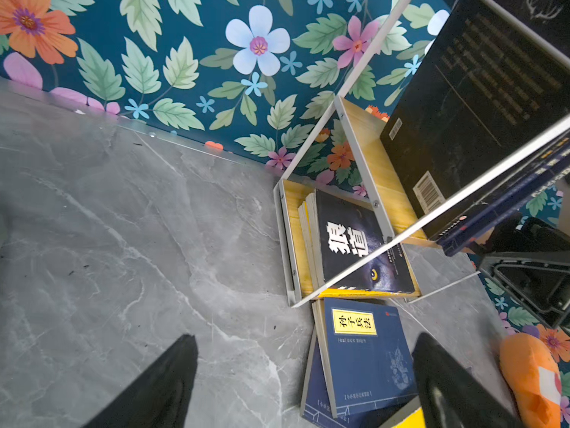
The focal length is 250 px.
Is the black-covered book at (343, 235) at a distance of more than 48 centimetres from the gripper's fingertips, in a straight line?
no
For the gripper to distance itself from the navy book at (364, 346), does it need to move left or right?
left
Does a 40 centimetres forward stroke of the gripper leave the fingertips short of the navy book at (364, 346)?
no
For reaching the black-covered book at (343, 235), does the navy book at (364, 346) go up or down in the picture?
up
